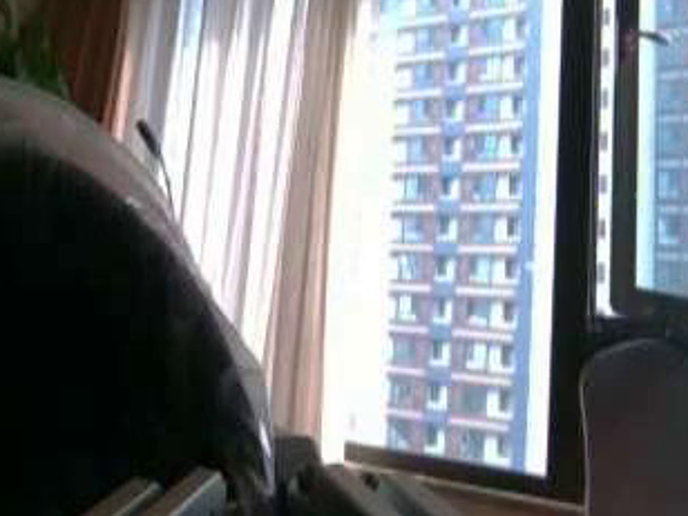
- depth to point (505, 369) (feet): 9.2
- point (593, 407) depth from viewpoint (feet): 8.1
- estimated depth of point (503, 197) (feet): 9.6
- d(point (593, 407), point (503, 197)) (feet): 2.4
